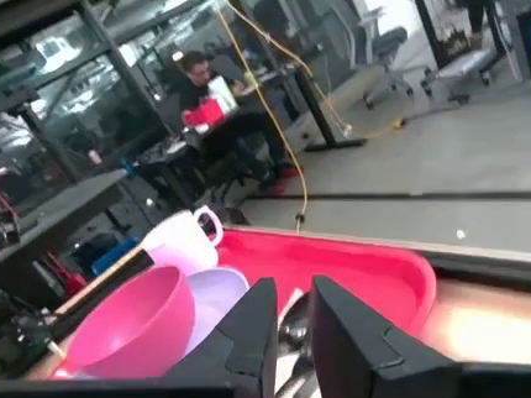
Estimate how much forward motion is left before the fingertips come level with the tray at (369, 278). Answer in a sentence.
Counting only the direction the gripper points, the tray at (369, 278) is ahead of the jaw tips by 10.5 inches.
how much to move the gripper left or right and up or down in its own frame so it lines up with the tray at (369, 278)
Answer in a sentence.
To center the tray at (369, 278) on the tool axis, the gripper moves 4.3 inches right and 5.5 inches down.
